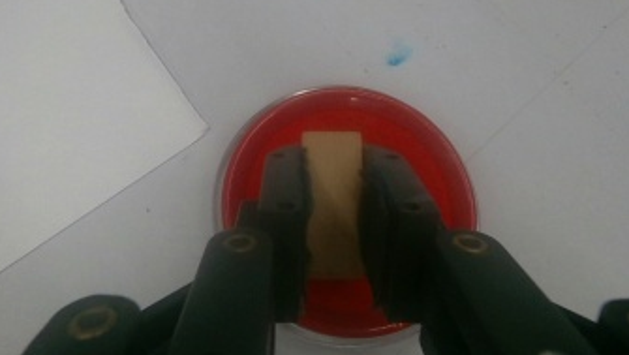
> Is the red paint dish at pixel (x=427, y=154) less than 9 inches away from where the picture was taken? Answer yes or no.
Yes
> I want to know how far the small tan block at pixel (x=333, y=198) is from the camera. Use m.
0.101 metres
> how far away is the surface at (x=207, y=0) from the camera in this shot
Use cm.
15.5 centimetres
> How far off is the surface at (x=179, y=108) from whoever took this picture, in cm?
13.8 centimetres
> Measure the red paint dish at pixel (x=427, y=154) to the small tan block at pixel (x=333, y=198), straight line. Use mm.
45 millimetres
